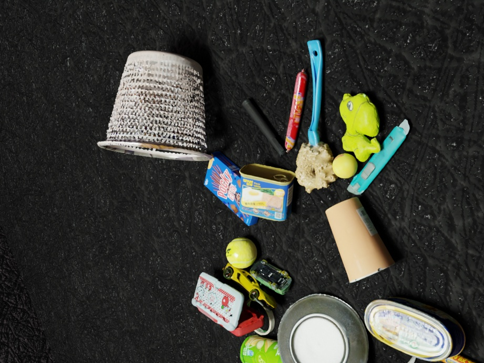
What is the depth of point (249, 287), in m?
1.00
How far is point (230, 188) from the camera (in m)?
1.00
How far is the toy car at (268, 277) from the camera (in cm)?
98.2
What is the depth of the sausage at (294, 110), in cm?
83.9
